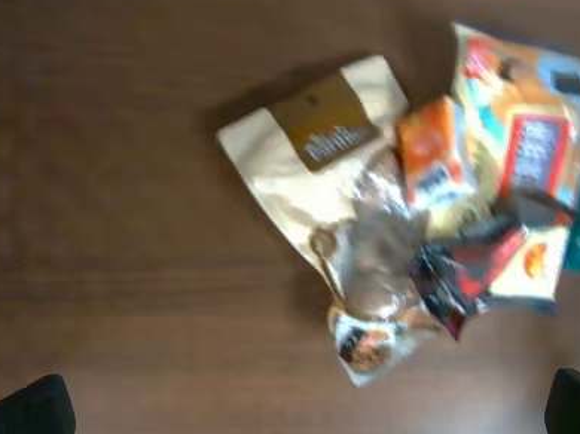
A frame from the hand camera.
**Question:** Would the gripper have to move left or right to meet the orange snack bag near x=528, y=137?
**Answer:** right

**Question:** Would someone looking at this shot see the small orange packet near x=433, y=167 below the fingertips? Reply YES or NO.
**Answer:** NO

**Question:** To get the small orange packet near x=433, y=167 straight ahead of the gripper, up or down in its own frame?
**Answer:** down

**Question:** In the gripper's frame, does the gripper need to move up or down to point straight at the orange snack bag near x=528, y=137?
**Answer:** down

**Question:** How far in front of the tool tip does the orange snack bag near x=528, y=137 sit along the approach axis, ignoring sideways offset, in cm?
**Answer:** 29.7 centimeters

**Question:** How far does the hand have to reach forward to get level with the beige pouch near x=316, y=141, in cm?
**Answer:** 28.5 centimeters

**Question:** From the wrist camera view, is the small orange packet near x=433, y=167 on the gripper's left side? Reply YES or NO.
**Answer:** NO

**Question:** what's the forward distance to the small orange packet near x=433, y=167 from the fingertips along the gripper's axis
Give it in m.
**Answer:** 0.272 meters

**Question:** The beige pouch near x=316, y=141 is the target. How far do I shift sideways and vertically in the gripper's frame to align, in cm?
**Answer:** 0.2 centimeters to the right, 3.0 centimeters down

